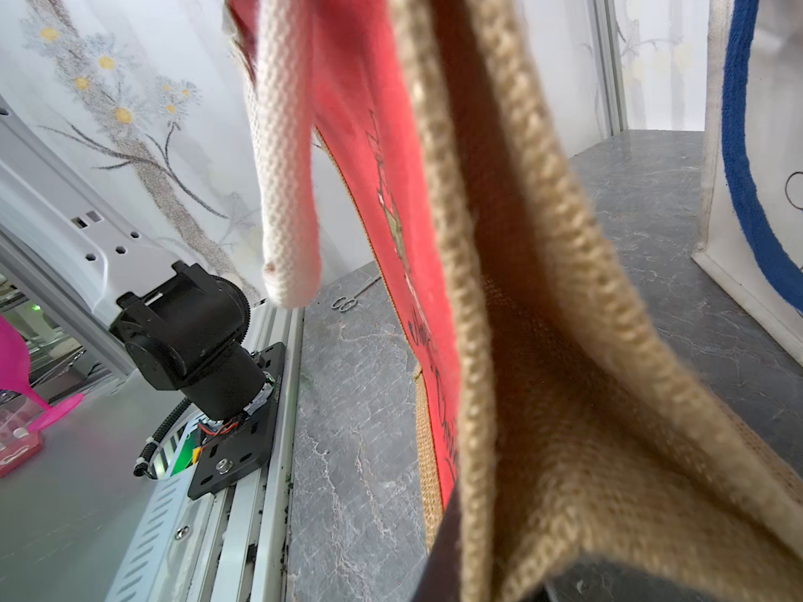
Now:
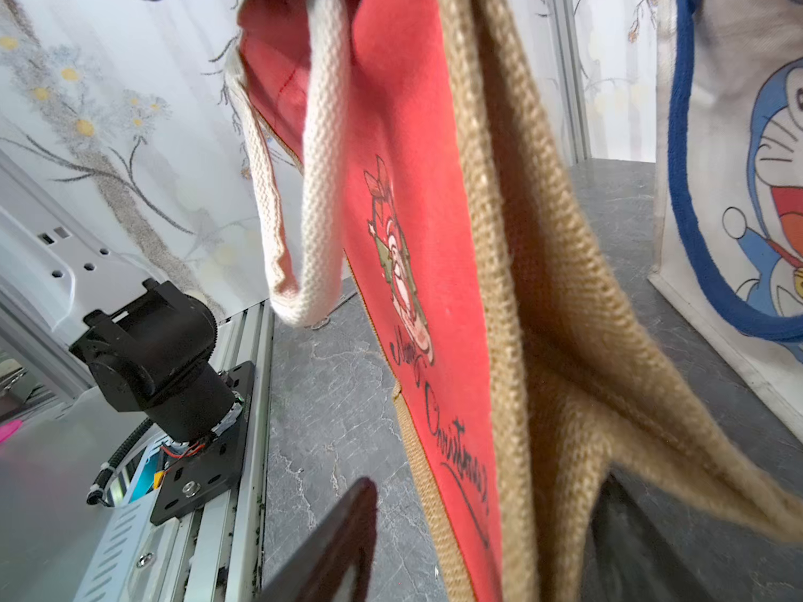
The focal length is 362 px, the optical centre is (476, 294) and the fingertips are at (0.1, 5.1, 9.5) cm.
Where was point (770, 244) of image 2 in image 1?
out of view
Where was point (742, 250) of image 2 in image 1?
out of view
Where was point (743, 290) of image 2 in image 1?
out of view
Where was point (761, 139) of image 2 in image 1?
out of view
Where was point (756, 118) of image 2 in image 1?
out of view
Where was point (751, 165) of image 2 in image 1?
out of view
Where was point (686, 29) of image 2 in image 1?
out of view
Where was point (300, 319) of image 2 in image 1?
[283, 300]
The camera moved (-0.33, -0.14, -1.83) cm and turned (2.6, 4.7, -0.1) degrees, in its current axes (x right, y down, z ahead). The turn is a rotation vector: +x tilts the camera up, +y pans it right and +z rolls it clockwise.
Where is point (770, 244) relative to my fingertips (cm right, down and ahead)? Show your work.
In image 1: out of view, so can't triangulate
Depth ≈ 23.2 cm
Right of the camera ≈ 18.8 cm
Down from the camera ≈ -2.9 cm
Offset = (right, down, depth) - fingertips = (18.8, -2.9, 23.2) - (0.1, 5.1, 9.5) = (18.7, -8.0, 13.7) cm
Between the fingers? no
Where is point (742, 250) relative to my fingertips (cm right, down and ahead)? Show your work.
In image 1: out of view, so can't triangulate
Depth ≈ 25.8 cm
Right of the camera ≈ 18.9 cm
Down from the camera ≈ -2.8 cm
Offset = (right, down, depth) - fingertips = (18.9, -2.8, 25.8) - (0.1, 5.1, 9.5) = (18.8, -7.9, 16.3) cm
Between the fingers? no
